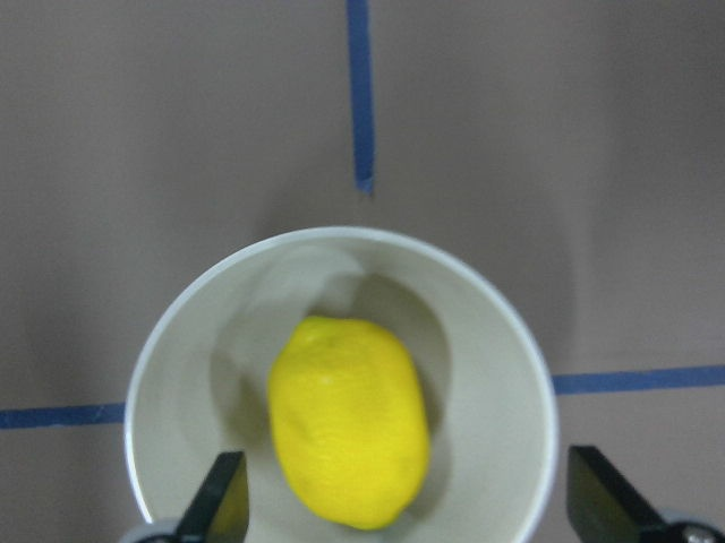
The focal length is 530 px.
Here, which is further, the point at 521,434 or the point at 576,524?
the point at 521,434

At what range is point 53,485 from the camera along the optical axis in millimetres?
265

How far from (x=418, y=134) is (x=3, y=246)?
0.665 feet

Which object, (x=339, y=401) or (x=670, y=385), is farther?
(x=670, y=385)

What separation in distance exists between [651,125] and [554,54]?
5.3 centimetres

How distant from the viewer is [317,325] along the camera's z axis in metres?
0.209

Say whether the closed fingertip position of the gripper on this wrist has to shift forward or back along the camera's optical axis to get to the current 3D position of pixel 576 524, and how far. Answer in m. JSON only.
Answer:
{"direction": "back", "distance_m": 0.019}

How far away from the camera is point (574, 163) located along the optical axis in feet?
0.773

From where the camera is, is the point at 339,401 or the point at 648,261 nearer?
the point at 339,401

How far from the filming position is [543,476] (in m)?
0.186

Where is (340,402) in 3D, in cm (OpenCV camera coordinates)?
(-0.9, 4.8, 19.2)

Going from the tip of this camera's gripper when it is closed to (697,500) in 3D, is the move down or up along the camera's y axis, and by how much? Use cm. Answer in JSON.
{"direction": "down", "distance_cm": 5.4}

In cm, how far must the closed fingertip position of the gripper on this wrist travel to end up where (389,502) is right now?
5.3

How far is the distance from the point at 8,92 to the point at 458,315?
0.228 metres

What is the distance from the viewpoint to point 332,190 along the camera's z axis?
0.241 metres

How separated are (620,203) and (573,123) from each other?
0.041m

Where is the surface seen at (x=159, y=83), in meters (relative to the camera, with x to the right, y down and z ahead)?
(-0.093, -0.085, 0.237)

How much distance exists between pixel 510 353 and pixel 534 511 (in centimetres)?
5.6

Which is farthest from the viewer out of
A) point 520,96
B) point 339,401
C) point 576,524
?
point 520,96

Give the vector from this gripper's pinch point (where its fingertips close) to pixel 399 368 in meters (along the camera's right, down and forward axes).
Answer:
(0.002, -0.020, 0.045)

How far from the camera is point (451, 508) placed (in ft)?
0.733

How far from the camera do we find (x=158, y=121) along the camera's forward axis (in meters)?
0.240

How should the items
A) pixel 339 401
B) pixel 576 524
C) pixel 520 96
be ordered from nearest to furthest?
1. pixel 576 524
2. pixel 339 401
3. pixel 520 96

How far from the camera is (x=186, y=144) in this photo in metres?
0.241

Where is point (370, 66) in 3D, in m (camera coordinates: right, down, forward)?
(0.003, -0.091, 0.233)

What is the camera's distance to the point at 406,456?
0.199 meters

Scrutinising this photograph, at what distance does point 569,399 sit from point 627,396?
0.027 m
